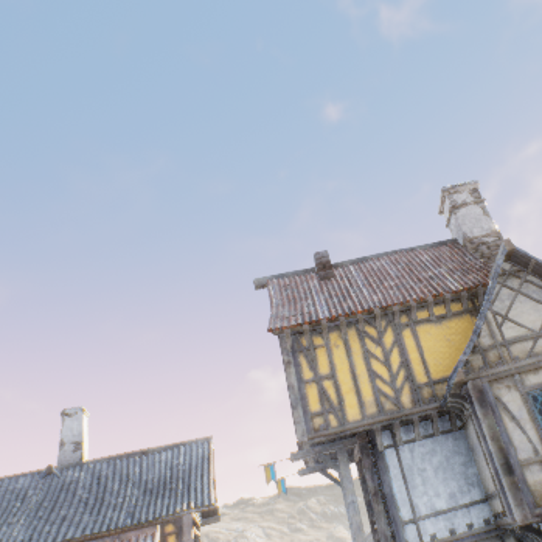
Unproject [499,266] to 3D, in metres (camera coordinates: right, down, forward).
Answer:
(5.71, -0.07, 11.52)

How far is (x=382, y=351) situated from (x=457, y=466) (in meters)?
3.50

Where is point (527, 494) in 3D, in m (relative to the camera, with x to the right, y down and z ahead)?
(5.36, 4.70, 9.62)

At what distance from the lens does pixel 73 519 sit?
19.1m

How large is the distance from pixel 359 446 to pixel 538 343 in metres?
5.35

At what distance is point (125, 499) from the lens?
1978cm

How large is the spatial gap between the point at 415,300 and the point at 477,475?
4.84 m

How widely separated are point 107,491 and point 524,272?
671 inches

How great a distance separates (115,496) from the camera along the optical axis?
65.6 feet

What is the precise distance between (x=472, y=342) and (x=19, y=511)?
692 inches

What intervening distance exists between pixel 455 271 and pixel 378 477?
6.53 meters

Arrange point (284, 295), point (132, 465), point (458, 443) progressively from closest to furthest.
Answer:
point (458, 443) < point (284, 295) < point (132, 465)

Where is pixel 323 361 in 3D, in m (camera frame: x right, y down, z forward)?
(1.56, 2.51, 13.58)

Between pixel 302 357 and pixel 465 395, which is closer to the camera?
pixel 465 395

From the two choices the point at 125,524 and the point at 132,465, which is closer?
the point at 125,524

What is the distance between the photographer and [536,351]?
432 inches

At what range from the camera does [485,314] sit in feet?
36.4

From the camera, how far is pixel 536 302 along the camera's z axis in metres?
11.5

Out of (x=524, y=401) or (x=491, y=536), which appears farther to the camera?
(x=491, y=536)

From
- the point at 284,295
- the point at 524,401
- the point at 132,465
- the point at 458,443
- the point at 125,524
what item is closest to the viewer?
the point at 524,401

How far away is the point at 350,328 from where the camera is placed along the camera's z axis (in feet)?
45.7

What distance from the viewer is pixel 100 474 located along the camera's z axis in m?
21.1

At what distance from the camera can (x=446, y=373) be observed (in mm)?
12897
